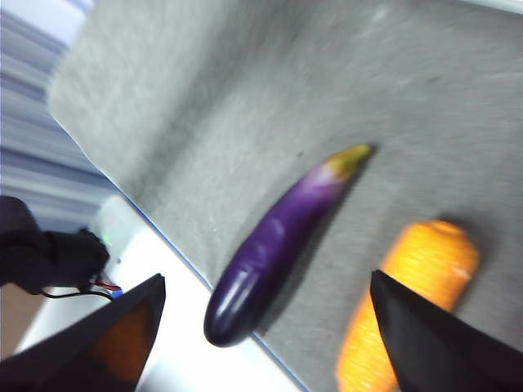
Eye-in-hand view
**To get my fingers lined up with the corn cob, which way and how far do I move sideways? (in inches) Reply in plain English.**
From here, 3.9 inches to the right.

**How far to the left or right of where the gripper is pointing is the eggplant? (in inches) Reply in plain English.**
Best guess: 0.3 inches to the right.

**If the end effector travels 6 inches straight along where it's pointed, does it stop short of the corn cob? Return a boolean.**
False

**Along the approach direction, how far is the eggplant past the fingertips? (in inches) Reply in plain English.**
5.8 inches forward.

